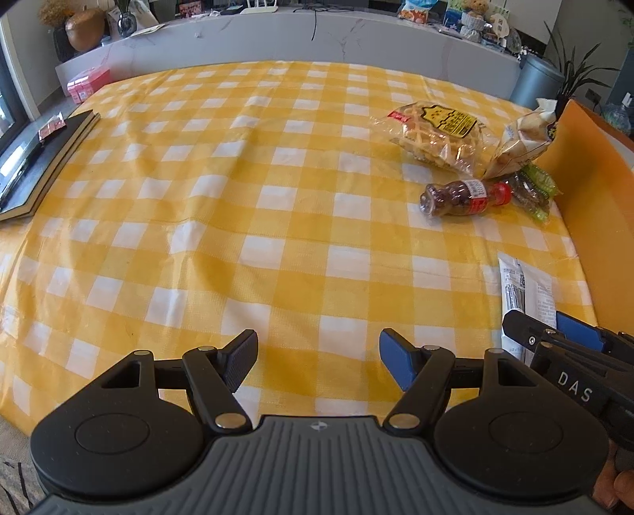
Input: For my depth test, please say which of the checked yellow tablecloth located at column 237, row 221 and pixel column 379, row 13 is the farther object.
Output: The farther one is pixel column 379, row 13.
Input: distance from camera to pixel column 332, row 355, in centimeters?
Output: 17.9 cm.
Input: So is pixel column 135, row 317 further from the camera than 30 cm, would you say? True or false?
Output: False.
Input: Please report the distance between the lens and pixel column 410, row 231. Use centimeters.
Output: Roughly 23.4 cm from the viewpoint.
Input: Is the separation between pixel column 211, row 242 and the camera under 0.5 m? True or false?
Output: True.
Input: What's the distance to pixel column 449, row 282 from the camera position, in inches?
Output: 8.3 in or so.
